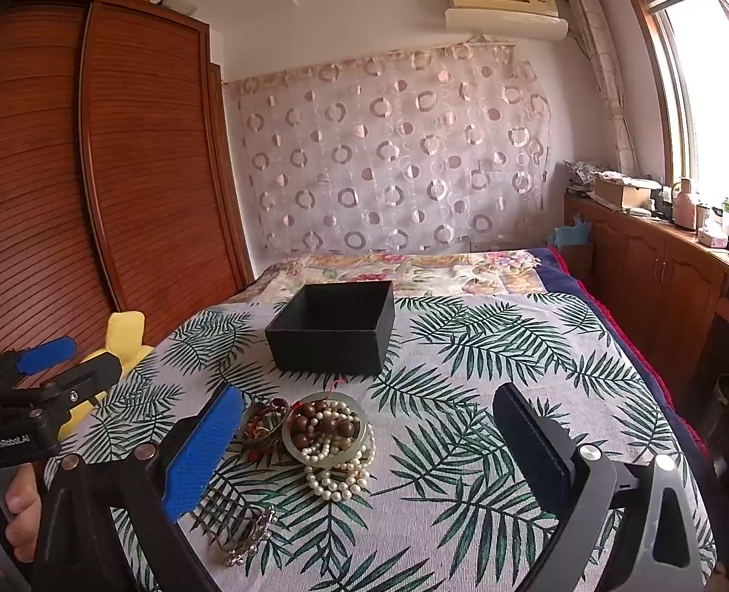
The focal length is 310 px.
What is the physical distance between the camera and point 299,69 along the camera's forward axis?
178.7 centimetres

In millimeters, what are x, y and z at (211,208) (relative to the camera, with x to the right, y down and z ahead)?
(-704, -405, 1265)

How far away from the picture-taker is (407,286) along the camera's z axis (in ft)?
4.081

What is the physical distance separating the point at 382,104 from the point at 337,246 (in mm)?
1109

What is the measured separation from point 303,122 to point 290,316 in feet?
6.759

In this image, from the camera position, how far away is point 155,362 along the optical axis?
396mm

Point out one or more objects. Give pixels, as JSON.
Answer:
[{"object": "black box", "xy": [332, 329]}]

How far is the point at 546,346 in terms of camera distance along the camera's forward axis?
0.317m

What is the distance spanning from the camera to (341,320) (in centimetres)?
43.0

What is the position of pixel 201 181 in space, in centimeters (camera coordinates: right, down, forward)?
(-72.5, -51.2, 117.0)

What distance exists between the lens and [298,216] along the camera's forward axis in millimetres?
2272

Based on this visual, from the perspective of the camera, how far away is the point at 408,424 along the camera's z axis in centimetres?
25.6

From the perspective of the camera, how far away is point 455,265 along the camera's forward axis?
1.377 metres

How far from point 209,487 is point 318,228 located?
219.9 cm

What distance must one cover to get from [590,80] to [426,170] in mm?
1559

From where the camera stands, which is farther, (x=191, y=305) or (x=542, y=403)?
(x=191, y=305)

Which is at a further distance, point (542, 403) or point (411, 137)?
point (411, 137)

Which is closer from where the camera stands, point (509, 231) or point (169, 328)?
point (169, 328)
